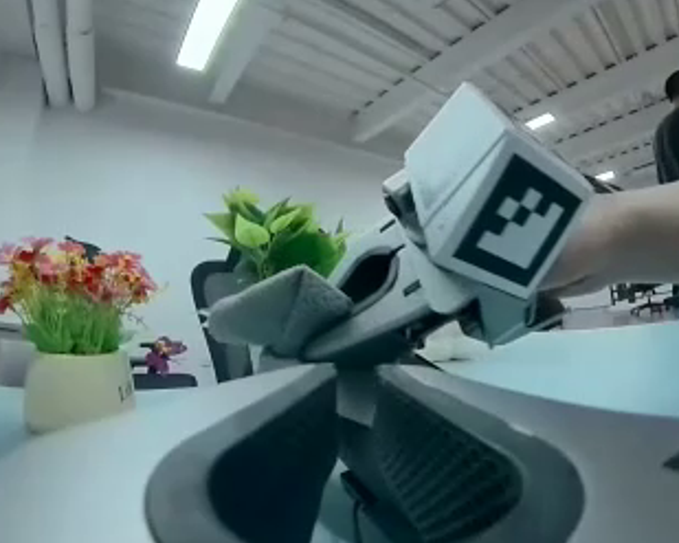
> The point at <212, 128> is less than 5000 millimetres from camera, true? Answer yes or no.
Yes.
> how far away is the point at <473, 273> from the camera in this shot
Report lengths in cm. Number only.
14.7
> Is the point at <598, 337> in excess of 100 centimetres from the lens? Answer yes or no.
No.
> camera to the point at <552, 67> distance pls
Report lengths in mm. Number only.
3060
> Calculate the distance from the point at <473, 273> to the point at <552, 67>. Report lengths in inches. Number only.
179.3
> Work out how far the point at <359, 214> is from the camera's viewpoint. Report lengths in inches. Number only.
163.1
